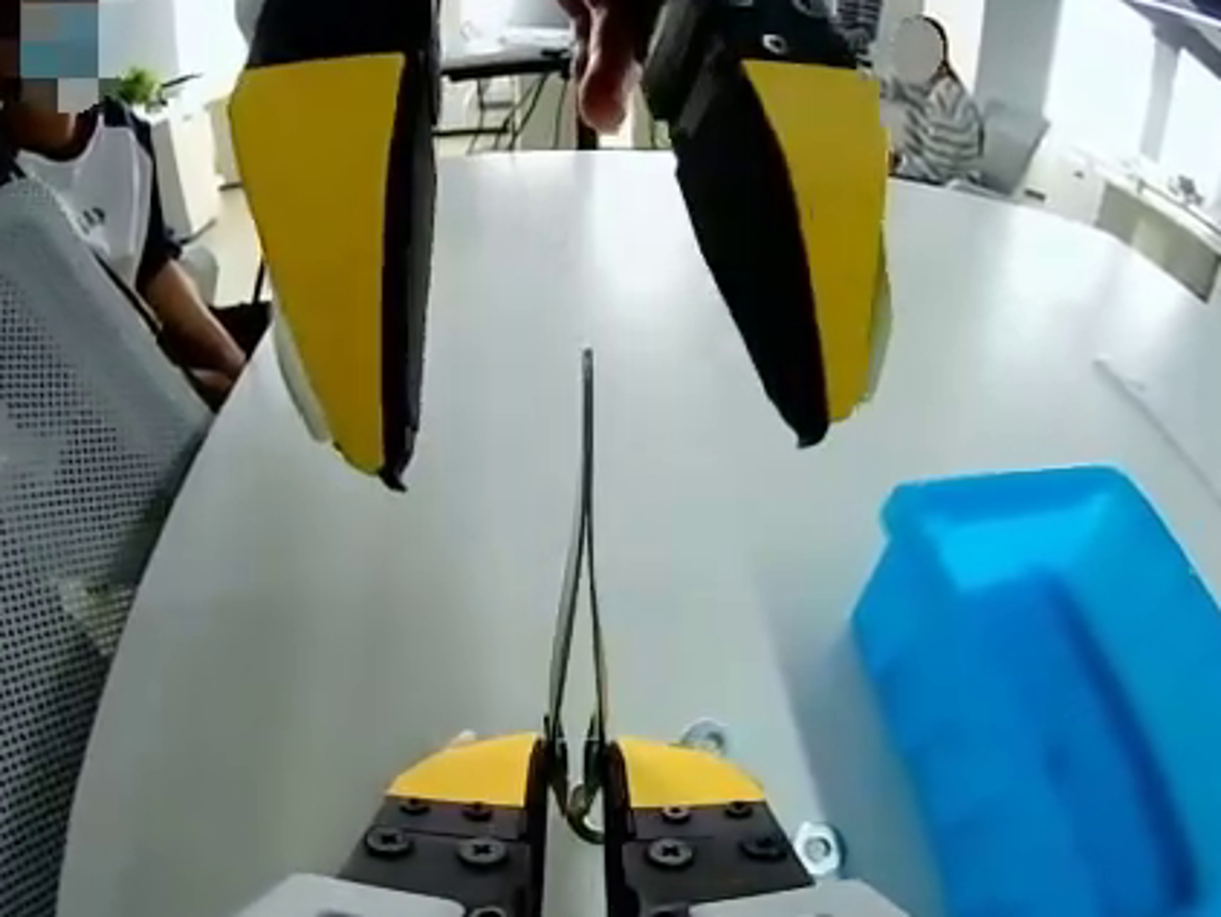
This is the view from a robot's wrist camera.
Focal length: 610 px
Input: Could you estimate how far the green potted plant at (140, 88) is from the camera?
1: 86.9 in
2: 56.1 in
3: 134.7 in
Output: 1
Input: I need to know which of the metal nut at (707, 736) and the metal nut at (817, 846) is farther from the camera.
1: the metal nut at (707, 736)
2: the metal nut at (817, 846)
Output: 1
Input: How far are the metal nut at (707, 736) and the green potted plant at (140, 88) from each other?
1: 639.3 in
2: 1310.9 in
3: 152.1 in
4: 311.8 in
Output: 3
